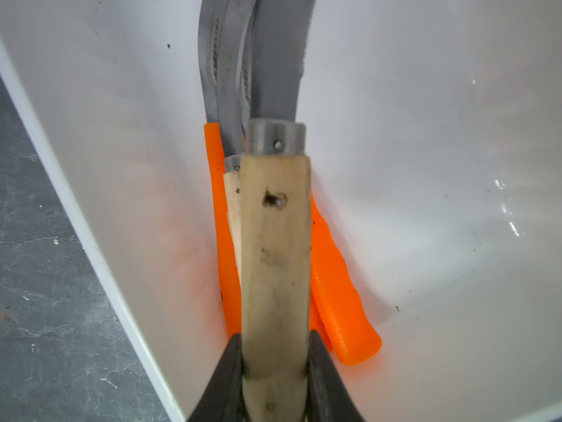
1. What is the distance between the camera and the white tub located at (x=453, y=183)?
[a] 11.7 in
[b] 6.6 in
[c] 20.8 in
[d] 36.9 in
[b] 6.6 in
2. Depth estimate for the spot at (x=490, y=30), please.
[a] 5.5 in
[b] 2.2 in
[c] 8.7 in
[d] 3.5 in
[a] 5.5 in
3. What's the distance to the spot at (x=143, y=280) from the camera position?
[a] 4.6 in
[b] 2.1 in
[a] 4.6 in
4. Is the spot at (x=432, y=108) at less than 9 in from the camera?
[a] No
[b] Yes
[b] Yes
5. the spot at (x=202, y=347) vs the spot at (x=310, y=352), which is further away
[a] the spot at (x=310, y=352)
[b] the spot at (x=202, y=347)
[b] the spot at (x=202, y=347)
